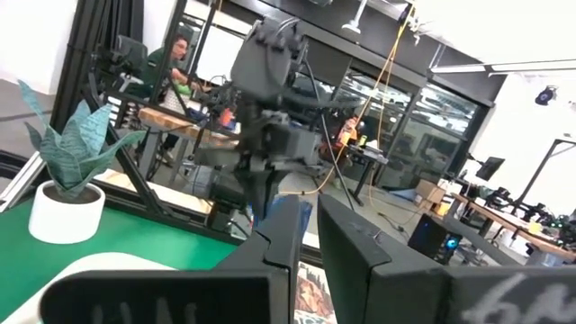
Depth reading at the spot at (494, 166)? Round it.
=> 3.6 m.
Need depth of the spot at (482, 113) from the camera. Round it.
=> 4.8 m.
Work out how far the spot at (420, 168) is from the camera's viewpoint. Round it.
=> 4.9 m.
Checking: how far is the spot at (148, 245) from my camera right now? Round it.
=> 0.6 m.
I'd like the distance from the camera to the spot at (258, 75). Round it.
=> 0.3 m.
Which is at a greater distance from the camera, the spot at (540, 66) or the spot at (197, 254)?
=> The spot at (540, 66).
